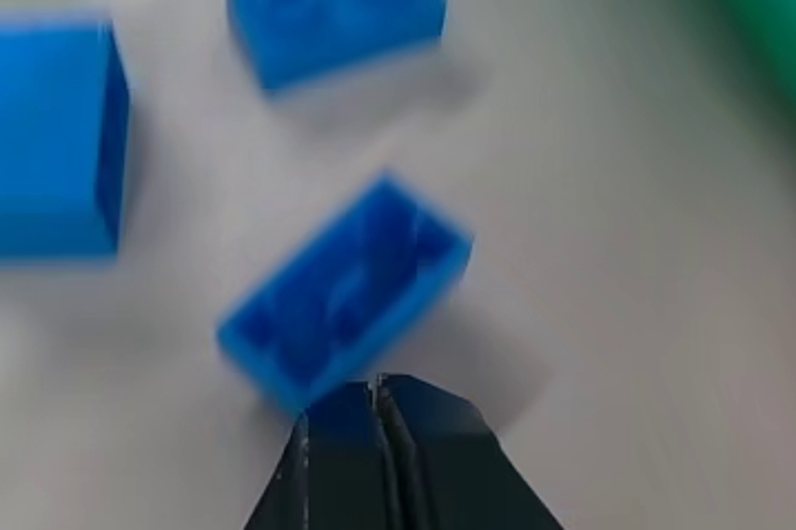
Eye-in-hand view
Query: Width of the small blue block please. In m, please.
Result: 0.016 meters
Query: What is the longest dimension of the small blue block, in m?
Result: 0.032 meters
